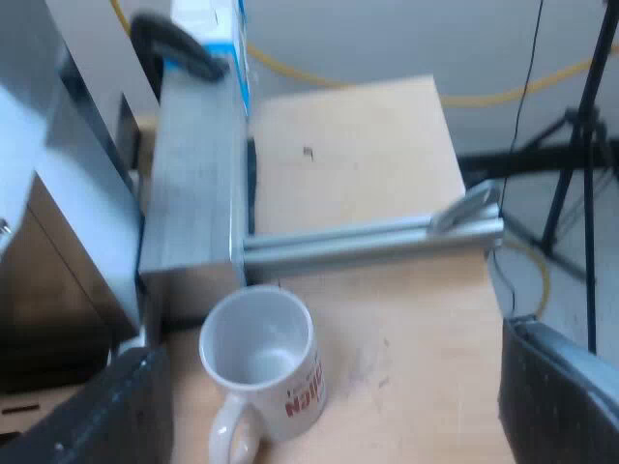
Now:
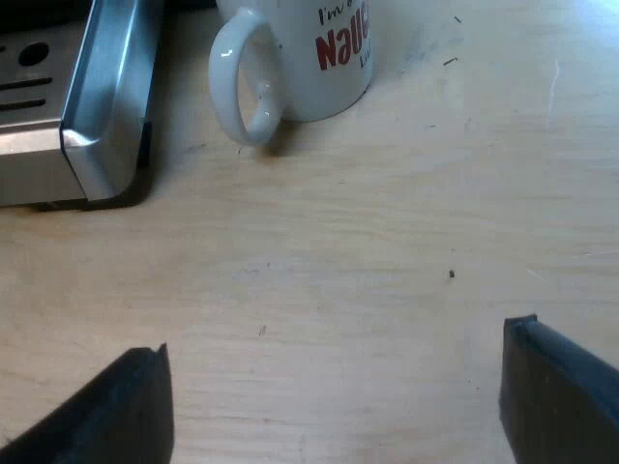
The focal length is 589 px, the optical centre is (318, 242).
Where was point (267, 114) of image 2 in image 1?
[246, 448]
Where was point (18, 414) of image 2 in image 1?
out of view
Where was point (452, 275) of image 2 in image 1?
out of view
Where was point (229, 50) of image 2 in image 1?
[224, 428]
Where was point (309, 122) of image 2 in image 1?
[281, 441]
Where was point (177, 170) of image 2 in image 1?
out of view
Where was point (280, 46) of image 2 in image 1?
[259, 410]
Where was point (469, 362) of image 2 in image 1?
out of view
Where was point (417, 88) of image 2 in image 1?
[360, 408]
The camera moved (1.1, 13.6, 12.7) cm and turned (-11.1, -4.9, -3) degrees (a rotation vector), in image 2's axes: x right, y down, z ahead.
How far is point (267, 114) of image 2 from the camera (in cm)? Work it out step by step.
Match in image 1: (246, 448)
Lens distortion: small
Corrected for the turn = (246, 448) rotated by (11.1, 4.9, 3) degrees = (292, 323)
Disparity in y = 323 - 114 = 209 px
Pixels from centre = 323 - 242 = 81 px
Depth = (focal length * move down - pixels from centre * move ahead) / disparity = (589 * 13.6 - 81 * 12.7) / 209 = (8010.4 - 1028.7) / 209 = 6981.7 / 209 = 33.4 cm
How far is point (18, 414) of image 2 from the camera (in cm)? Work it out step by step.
Match in image 1: out of view, so can't triangulate
Depth by eye ≈ 29.7 cm
